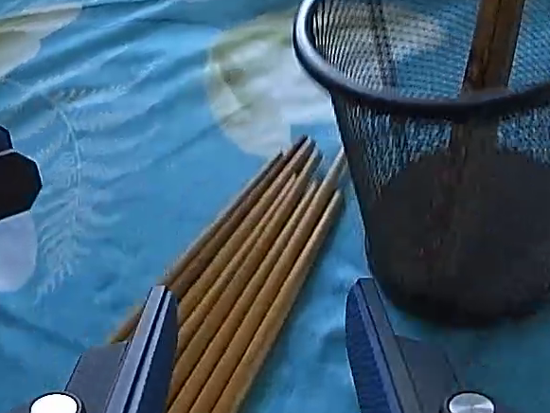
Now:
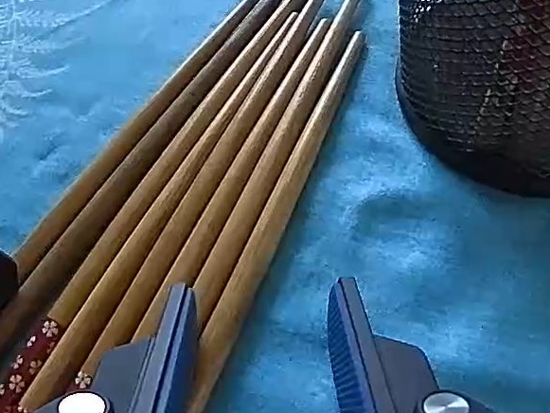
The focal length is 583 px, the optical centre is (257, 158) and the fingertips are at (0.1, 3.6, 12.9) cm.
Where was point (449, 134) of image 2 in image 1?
[394, 281]
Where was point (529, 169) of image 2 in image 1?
[458, 306]
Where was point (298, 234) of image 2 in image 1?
[279, 354]
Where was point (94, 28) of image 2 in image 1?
[141, 184]
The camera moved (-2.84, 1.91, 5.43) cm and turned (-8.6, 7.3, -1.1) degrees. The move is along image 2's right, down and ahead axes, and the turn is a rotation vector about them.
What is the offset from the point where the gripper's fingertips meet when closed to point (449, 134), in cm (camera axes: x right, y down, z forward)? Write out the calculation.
Same point in image 1: (394, 281)
Lens distortion: small
Corrected for the turn = (394, 281) rotated by (8.6, -7.3, 1.1) degrees = (314, 192)
Disparity in x = 314 − 449 = -135 px
Pixels from centre = 314 − 257 = 57 px
Depth = (focal length × move right − pixels from centre × move ahead) / disparity = (583 × (-2.84) − 57 × 5.43) / (-135) = (-1655.72 − 309.51) / (-135) = -1965.23 / (-135) = 14.6 cm
Right of the camera ≈ 5.0 cm
Down from the camera ≈ -0.6 cm
Offset = (right, down, depth) − fingertips = (5.0, -0.6, 14.6) − (0.1, 3.6, 12.9) = (4.9, -4.2, 1.7) cm
Would closing now pinch that exact spot? no
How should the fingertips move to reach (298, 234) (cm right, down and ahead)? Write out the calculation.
Same point in image 1: (279, 354)
Lens distortion: small
Corrected for the turn = (279, 354) rotated by (8.6, -7.3, 1.1) degrees = (202, 261)
Disparity in x = 202 − 298 = -96 px
Pixels from centre = 202 − 257 = -55 px
Depth = (focal length × move right − pixels from centre × move ahead) / disparity = (583 × (-2.84) − (-55) × 5.43) / (-96) = (-1655.72 − (-298.65)) / (-96) = -1357.07 / (-96) = 14.1 cm
Right of the camera = (x − centre x) × depth / focal length = (298 − 257) × 14.1 / 583 = 1.0 cm
Down from the camera = (y − centre y) × depth / focal length = (234 − 158) × 14.1 / 583 = 1.8 cm
Offset = (right, down, depth) − fingertips = (1.0, 1.8, 14.1) − (0.1, 3.6, 12.9) = (0.9, -1.8, 1.2) cm
Would closing now pinch that exact spot? no
